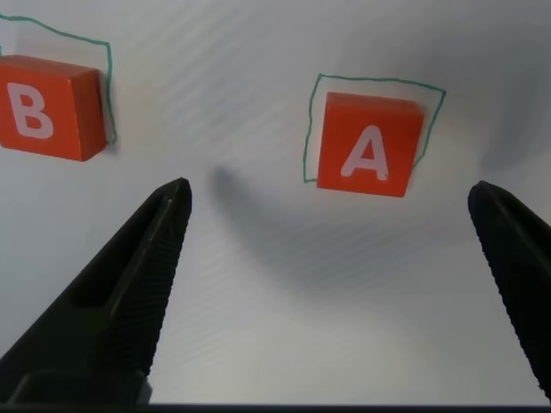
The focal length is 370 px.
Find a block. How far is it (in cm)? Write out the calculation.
Pixel: (44, 92)
Edge pixels: (34, 151), (49, 61)
Size in pixels = sqrt((49 - 34)**2 + (151 - 61)**2) = 91 px
Physical size ~ 3.1 cm
Depth = focal length * physical size / size in pixels = 370 * 3.1 / 91 = 12.6 cm
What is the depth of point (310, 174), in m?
0.138
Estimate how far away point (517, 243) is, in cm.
9.5
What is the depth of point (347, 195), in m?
0.140
